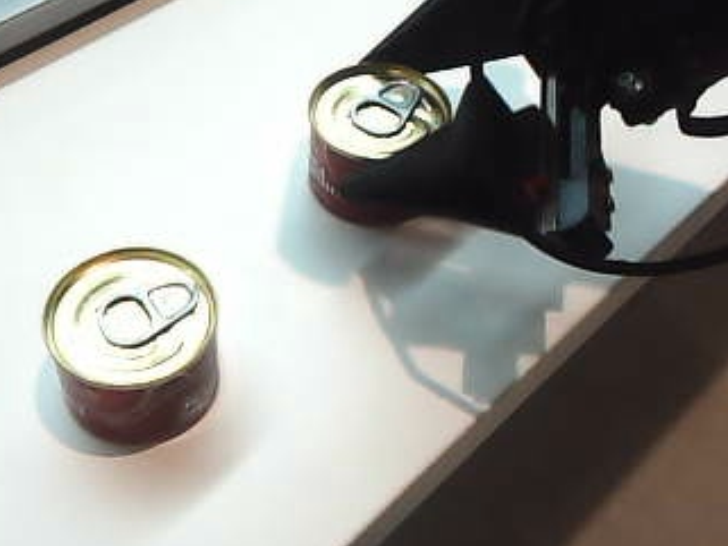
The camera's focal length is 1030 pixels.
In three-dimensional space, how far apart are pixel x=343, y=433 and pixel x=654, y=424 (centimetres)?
Approx. 85.9 cm.
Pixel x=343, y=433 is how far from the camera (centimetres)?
Approx. 33.8 cm.
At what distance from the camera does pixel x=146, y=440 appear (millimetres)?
Approx. 326 mm.
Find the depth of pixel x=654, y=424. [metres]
Approx. 1.128 m.
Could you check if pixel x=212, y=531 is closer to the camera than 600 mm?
Yes.
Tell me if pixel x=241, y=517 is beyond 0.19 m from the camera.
Yes.
